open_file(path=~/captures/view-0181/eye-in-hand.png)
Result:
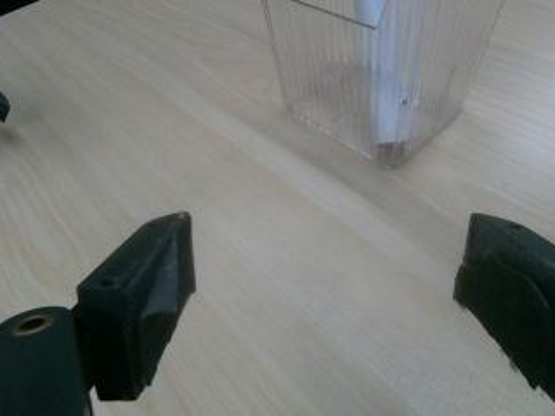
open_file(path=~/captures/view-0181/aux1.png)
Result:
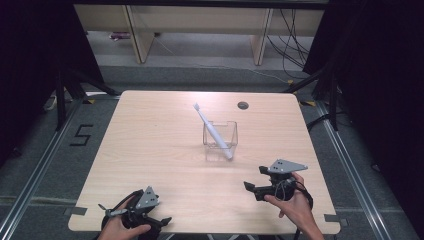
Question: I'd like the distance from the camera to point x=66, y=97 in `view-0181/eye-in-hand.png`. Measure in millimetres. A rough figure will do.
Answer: 323

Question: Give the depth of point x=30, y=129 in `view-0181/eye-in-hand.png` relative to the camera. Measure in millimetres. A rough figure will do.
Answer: 304

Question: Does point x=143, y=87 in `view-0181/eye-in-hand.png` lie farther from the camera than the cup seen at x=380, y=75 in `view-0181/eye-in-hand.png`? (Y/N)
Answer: Y.

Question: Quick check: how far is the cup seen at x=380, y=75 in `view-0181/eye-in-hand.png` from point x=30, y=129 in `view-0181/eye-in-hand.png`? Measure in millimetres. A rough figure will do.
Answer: 275

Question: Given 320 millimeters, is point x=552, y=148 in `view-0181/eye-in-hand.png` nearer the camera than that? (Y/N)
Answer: Y.

